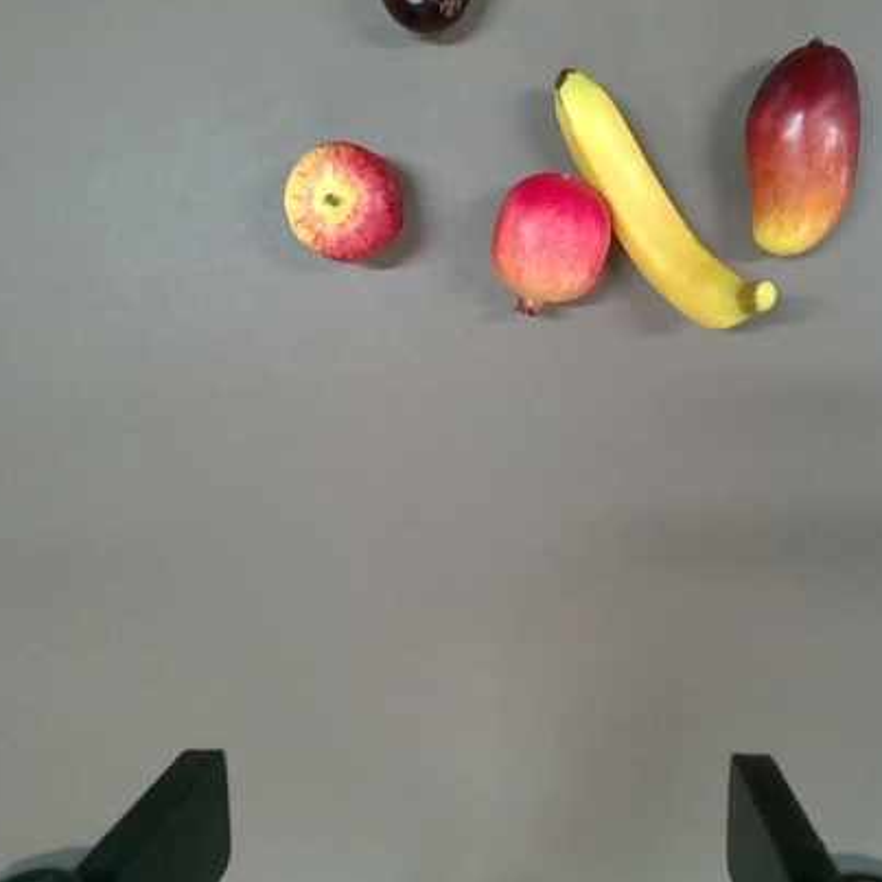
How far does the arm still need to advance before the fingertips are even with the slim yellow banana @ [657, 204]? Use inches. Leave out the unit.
15.1
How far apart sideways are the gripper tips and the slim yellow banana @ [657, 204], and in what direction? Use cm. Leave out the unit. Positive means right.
8.8
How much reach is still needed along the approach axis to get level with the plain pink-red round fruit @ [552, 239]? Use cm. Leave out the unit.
35.5
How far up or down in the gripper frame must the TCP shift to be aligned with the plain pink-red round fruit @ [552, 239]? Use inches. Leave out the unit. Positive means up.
6.8
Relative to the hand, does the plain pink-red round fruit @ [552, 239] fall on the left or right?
right
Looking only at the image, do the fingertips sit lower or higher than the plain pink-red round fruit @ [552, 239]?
lower
